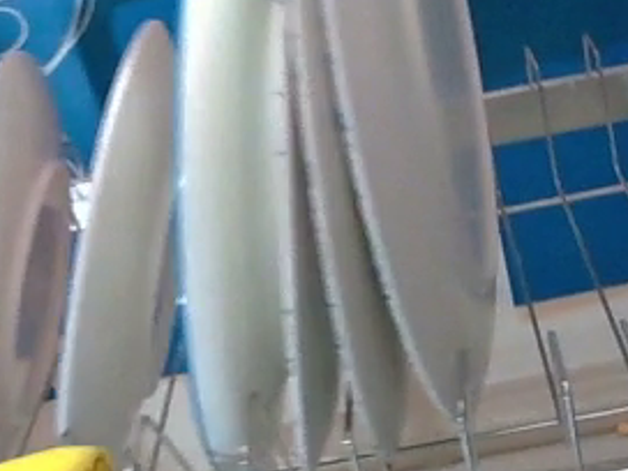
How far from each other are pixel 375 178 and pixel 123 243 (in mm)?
103

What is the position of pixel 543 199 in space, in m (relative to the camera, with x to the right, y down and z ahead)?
(0.155, -0.024, 0.602)

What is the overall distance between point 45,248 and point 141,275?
0.241 feet

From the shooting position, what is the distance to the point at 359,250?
8.24 inches

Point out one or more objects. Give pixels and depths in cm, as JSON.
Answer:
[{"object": "plates", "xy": [342, 54], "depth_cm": 19.3}]

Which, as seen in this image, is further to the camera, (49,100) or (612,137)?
(612,137)

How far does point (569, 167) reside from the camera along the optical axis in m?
0.59

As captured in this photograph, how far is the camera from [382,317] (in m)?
0.22

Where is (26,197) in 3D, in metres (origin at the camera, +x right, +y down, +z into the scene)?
(-0.098, -0.014, 0.320)

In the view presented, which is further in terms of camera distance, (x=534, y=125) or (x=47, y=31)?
(x=47, y=31)

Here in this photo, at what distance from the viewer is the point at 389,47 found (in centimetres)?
21.6

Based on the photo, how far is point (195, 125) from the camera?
0.23 m

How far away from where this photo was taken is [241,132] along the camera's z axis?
0.24 metres

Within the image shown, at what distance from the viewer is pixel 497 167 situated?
1.930ft

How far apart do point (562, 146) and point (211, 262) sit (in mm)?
393

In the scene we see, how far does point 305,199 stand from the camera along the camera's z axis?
0.671ft

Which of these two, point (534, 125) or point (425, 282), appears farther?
point (534, 125)

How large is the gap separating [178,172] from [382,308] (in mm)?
63
